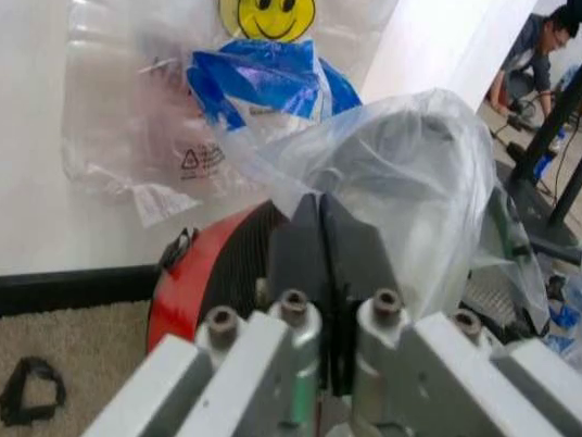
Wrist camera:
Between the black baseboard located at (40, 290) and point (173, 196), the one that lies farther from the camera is the black baseboard located at (40, 290).
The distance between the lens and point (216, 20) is 32.3 centimeters.
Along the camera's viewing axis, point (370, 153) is 16.7 centimeters out.
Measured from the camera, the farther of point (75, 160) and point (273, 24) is point (273, 24).
